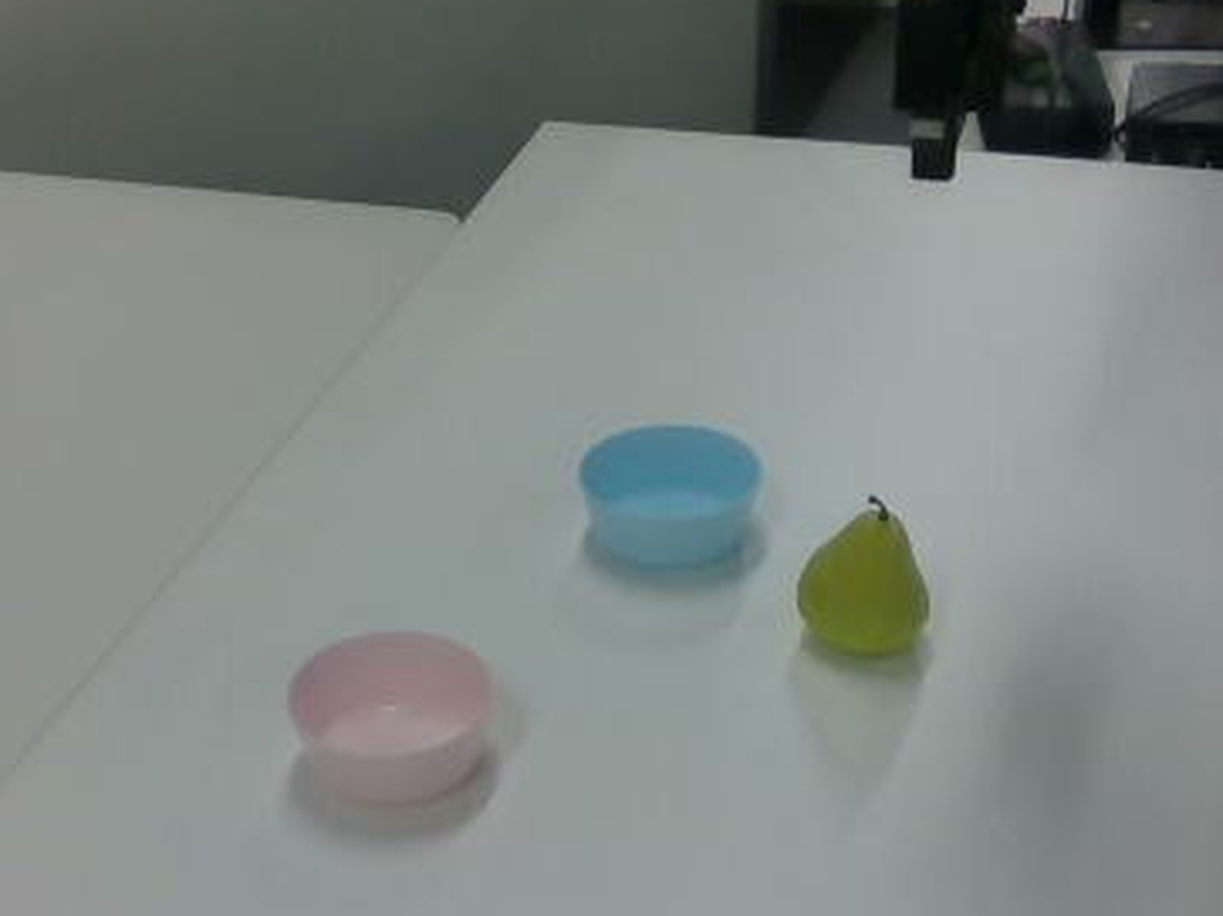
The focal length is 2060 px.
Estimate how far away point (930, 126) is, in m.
1.045
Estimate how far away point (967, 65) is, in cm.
103.4
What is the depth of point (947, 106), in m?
1.020
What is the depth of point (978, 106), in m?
1.131
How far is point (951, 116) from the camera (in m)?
1.044
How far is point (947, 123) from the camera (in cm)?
104.7
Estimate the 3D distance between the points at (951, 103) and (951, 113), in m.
0.006
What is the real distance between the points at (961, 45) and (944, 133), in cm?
4.5
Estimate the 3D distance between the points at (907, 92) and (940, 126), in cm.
2.9
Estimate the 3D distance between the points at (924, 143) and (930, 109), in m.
0.032
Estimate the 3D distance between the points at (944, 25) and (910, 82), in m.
0.037
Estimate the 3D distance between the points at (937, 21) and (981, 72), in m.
0.132
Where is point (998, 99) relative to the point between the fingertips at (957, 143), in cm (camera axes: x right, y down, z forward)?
2.8, -2.9, 2.1
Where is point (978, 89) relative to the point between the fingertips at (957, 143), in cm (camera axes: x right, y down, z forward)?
1.7, -3.6, 2.3
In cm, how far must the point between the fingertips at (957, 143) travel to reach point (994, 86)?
4.7
